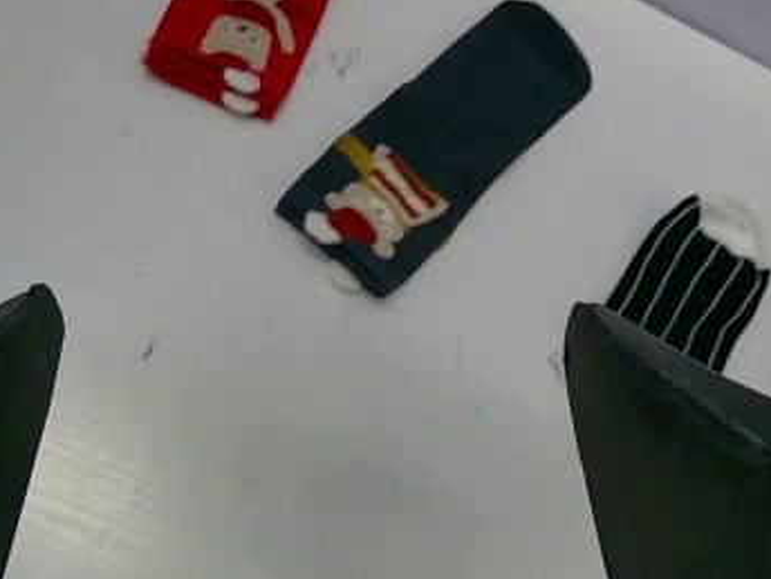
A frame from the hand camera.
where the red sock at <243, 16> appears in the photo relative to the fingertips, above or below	Above.
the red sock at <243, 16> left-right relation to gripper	Left.
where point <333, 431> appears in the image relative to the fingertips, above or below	Below.
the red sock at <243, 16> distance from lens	51.8 centimeters.
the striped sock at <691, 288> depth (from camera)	52.9 centimeters.
